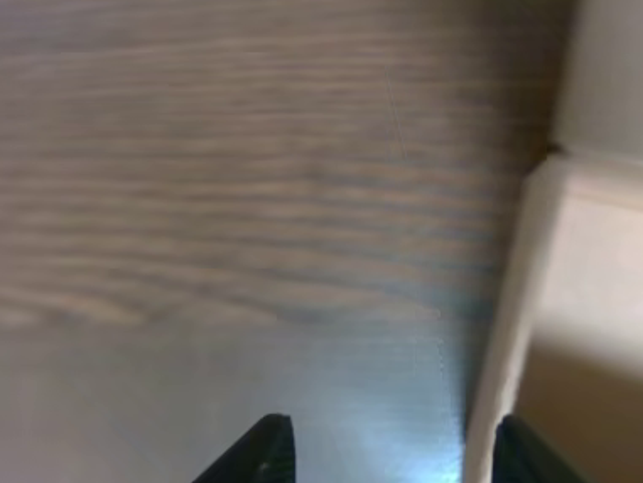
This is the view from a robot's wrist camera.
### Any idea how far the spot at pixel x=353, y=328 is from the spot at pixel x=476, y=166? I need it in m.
0.097 metres

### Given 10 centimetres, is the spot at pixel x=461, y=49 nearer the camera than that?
No

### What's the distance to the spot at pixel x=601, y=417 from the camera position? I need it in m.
0.236 metres

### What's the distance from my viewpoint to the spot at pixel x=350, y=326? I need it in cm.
26.6 centimetres

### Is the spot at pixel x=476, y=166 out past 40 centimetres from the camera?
No

